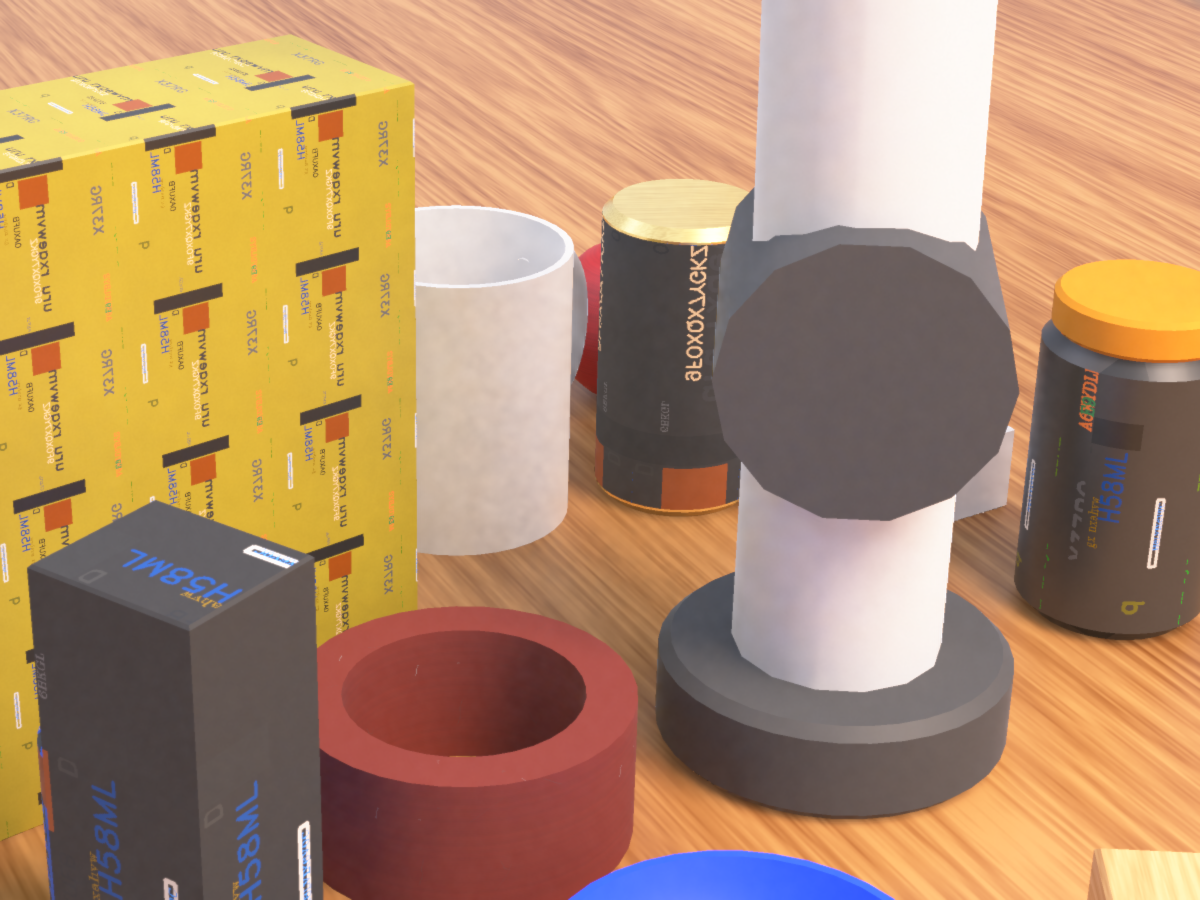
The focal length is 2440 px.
is the jar near 1115,454 nearer to camera compared to the point at 118,228
Return a boolean.
False
what depth is the mug near 493,376 at
Report lengths in centimeters.
Approx. 91.2 cm.
Who is nearer to the camera, the point at 955,575 or the point at 40,542?
The point at 40,542.
Would the point at 342,83 be farther from the viewpoint than the can near 663,349? Return a boolean.
False
Say which is nearer to the lens: the point at 734,476 or the point at 198,887.
The point at 198,887.
Say the depth of the point at 397,732. Report lengths in centimeters.
Approx. 80.0 cm.
Report the point-to-point distance between the jar near 1115,454 and the point at 342,83. Report lengths in centimeters.
Approx. 30.2 cm.
